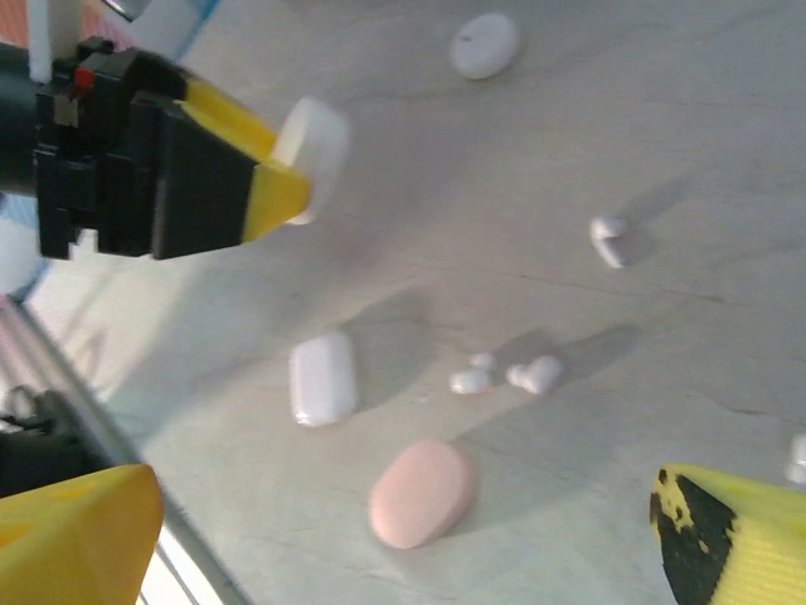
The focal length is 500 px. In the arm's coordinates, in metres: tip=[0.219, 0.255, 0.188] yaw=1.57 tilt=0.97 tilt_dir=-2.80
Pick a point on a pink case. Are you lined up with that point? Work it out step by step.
Pink case: pixel (423, 492)
Going straight down, the gripper lands at: (567, 515)
Gap right in the image ≈ -0.065 m
Gap up in the image ≈ 0.012 m
Image right, in the arm's axes = (cos(yaw), sin(yaw)) = (cos(1.57), sin(1.57)) = (0.001, 1.000)
Image up, in the arm's axes = (-sin(yaw), cos(yaw)) = (-1.000, 0.001)
Move = gap right × image right + gap up × image up = -0.065 × (0.001, 1.000) + 0.012 × (-1.000, 0.001) = (-0.012, -0.065) m
Target = tip + move = (0.219, 0.255) + (-0.012, -0.065) = (0.207, 0.190) m
Distance to move = √((-0.012)² + (-0.065)²) = 0.066 m
Lined up (within 0.02 m)? 0.066 ≥ 0.02, so no
